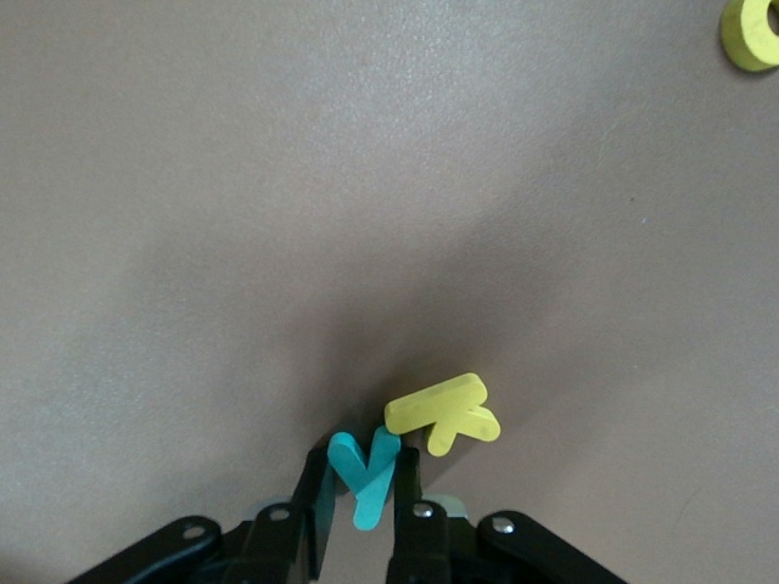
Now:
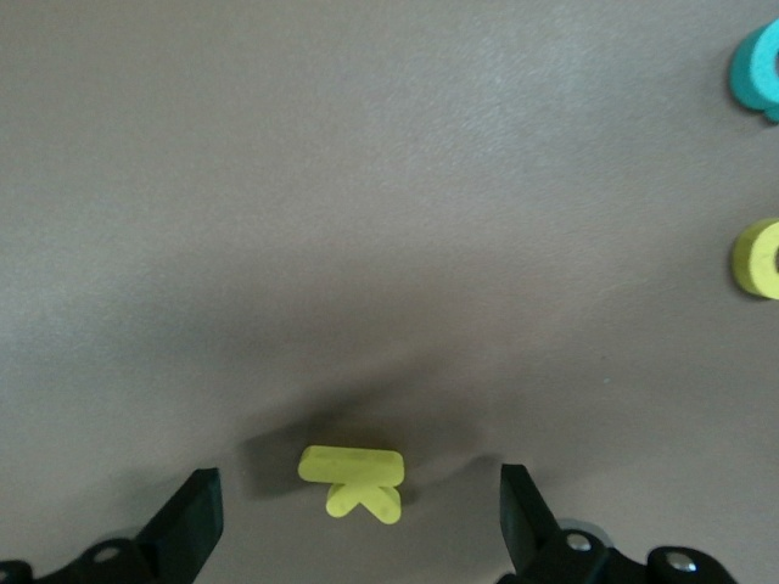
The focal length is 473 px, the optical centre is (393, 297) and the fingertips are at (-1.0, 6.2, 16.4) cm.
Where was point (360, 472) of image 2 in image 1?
[445, 405]
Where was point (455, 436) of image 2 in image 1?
[521, 334]
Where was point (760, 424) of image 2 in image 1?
out of view
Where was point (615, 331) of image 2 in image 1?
[634, 168]
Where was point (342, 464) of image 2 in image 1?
[425, 405]
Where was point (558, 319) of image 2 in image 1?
[573, 180]
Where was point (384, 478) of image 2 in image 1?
[469, 401]
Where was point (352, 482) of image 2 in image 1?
[441, 417]
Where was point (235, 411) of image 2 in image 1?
[305, 399]
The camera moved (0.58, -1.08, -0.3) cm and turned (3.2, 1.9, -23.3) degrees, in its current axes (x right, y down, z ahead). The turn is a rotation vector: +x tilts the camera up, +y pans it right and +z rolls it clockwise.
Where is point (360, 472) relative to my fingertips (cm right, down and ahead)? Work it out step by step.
In image 1: (445, 405)
Lens distortion: small
With the camera's turn undone = (445, 405) rotated by (-3.2, -1.9, 23.3) degrees = (377, 441)
Parallax in y = 441 - 472 = -31 px
Pixels from centre = 441 - 297 = 144 px
Depth = (focal length * move down - pixels from centre * move ahead) / parallax = (473 * (-1.08) - 144 * (-0.3)) / (-31) = (-510.84 - (-43.2)) / (-31) = -467.64 / (-31) = 15.1 cm
Right of the camera = (x - centre x) * depth / focal length = (360 - 393) * 15.1 / 473 = -1.1 cm
Down from the camera = (y - centre y) * depth / focal length = (472 - 297) * 15.1 / 473 = 5.6 cm
Offset = (right, down, depth) - fingertips = (-1.1, 5.6, 15.1) - (-1.0, 6.2, 16.4) = (-0.1, -0.6, -1.3) cm
Would the fingertips close on that exact spot? yes
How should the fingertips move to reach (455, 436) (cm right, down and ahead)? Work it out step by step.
In image 1: (521, 334)
Lens distortion: small
With the camera's turn undone = (521, 334) rotated by (-3.2, -1.9, 23.3) degrees = (475, 404)
Parallax in y = 404 - 436 = -32 px
Pixels from centre = 404 - 297 = 107 px
Depth = (focal length * move down - pixels from centre * move ahead) / parallax = (473 * (-1.08) - 107 * (-0.3)) / (-32) = (-510.84 - (-32.1)) / (-32) = -478.74 / (-32) = 15.0 cm
Right of the camera = (x - centre x) * depth / focal length = (455 - 393) * 15.0 / 473 = 2.0 cm
Down from the camera = (y - centre y) * depth / focal length = (436 - 297) * 15.0 / 473 = 4.4 cm
Offset = (right, down, depth) - fingertips = (2.0, 4.4, 15.0) - (-1.0, 6.2, 16.4) = (3.0, -1.8, -1.4) cm
Would the fingertips close on that exact spot? no
